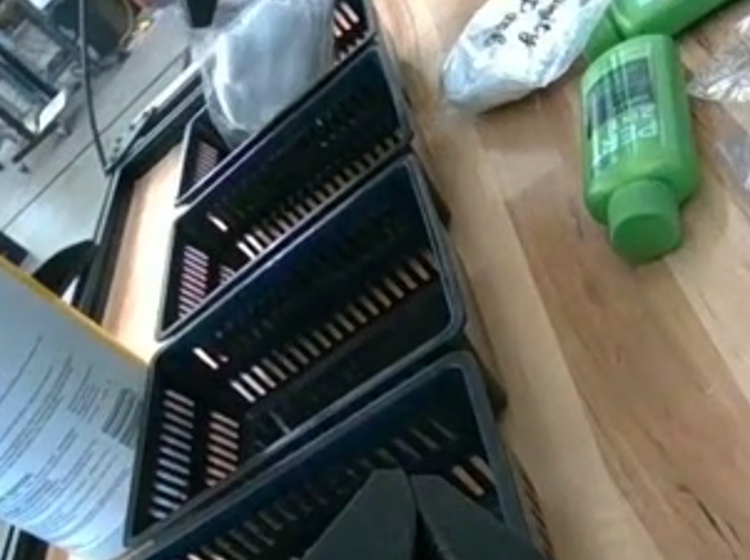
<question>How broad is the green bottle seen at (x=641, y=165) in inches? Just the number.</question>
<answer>1.5</answer>
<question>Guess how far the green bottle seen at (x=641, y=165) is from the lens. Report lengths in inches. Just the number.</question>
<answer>10.6</answer>
